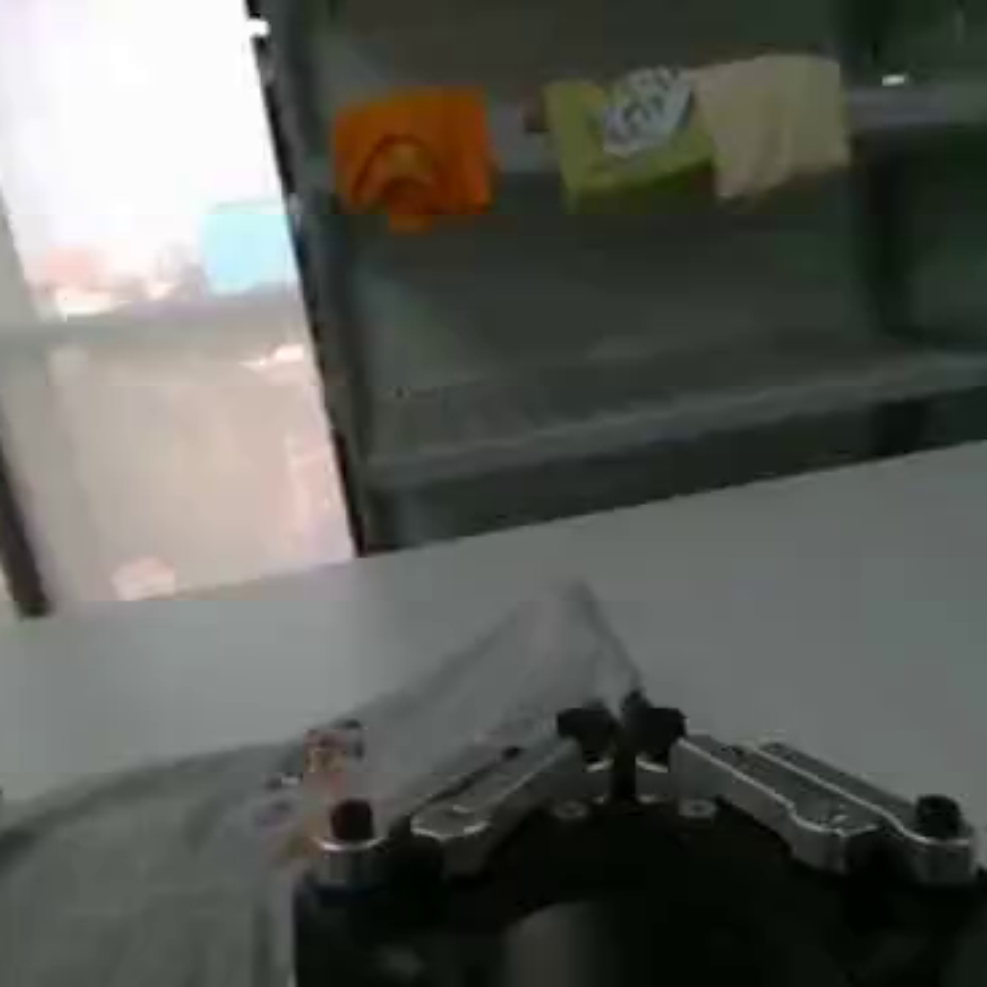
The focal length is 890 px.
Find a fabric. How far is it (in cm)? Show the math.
Position in the image: (414, 162)
Edges: (337, 169), (489, 152)
Size in pixels = √((489 - 337)² + (169 - 152)²) = 153 px
Real size ≈ 17.8 cm
Distance from the camera = focal length × real size / size in pixels = 890 × 17.8 / 153 = 103.5 cm
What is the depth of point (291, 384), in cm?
164.2
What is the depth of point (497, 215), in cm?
142.9
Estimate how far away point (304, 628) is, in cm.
49.5
